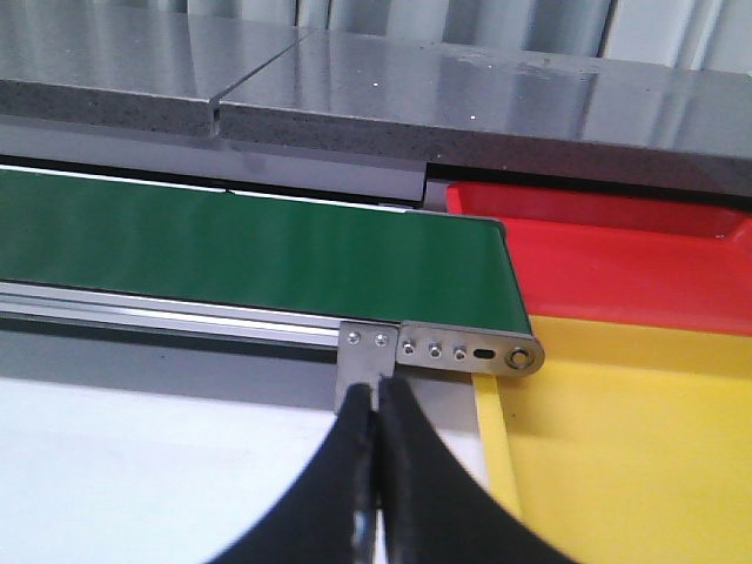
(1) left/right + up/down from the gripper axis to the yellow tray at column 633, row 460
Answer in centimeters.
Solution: 15 centimeters right; 15 centimeters down.
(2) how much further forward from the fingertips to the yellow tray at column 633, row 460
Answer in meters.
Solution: 0.18 meters.
